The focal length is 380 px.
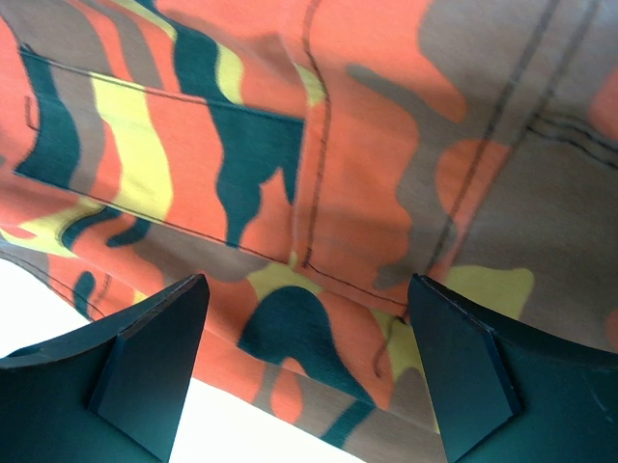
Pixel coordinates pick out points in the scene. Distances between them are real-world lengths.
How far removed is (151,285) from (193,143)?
0.227 feet

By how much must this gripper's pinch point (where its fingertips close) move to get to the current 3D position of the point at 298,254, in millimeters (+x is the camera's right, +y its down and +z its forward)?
(-3, -10, 13)

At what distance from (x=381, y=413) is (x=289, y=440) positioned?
84mm

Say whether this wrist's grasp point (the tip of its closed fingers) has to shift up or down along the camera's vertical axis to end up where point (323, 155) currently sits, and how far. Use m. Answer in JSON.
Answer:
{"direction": "up", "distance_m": 0.049}

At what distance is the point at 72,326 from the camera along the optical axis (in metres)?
0.24

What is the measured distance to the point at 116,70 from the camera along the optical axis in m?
0.17

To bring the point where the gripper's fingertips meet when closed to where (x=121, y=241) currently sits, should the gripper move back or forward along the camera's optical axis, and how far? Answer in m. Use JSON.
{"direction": "forward", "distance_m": 0.037}

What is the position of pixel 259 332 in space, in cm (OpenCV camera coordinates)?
(-2.0, 4.4, 16.3)

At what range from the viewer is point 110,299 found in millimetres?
209

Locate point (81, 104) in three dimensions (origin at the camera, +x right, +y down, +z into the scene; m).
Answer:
(-0.108, -0.061, 0.182)

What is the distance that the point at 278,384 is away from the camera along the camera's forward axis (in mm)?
167

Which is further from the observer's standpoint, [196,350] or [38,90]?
[38,90]

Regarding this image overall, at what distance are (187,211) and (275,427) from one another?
134mm

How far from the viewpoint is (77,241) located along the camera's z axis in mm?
186

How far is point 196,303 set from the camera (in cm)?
13.6

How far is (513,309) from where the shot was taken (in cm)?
13.5

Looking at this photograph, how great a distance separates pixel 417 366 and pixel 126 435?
0.10m

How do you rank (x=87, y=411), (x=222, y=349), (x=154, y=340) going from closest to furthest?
(x=87, y=411)
(x=154, y=340)
(x=222, y=349)

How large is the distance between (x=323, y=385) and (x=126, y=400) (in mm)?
96

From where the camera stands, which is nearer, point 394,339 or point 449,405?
point 449,405

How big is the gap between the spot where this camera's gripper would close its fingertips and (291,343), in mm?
29

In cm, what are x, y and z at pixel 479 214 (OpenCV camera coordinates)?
(5.9, -0.5, 12.9)

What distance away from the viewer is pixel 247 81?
14.7cm

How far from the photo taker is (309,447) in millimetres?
211

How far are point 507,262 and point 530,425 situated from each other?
76mm

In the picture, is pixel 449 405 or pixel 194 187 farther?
pixel 194 187

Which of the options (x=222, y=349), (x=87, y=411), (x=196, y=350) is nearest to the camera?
(x=87, y=411)
